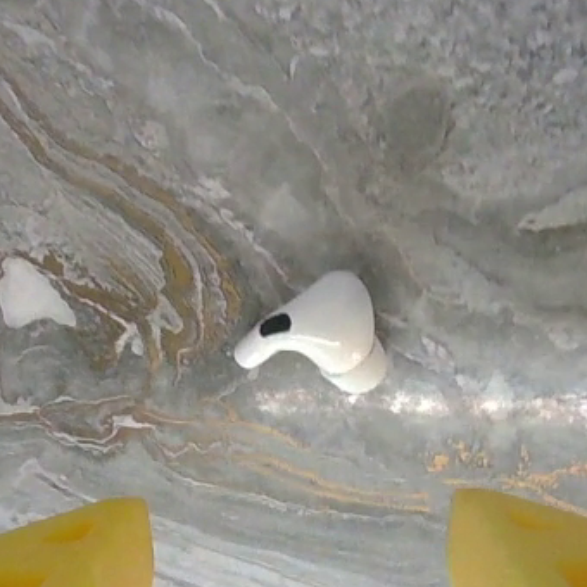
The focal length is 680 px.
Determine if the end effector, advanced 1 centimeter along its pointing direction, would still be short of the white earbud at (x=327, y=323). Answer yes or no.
yes

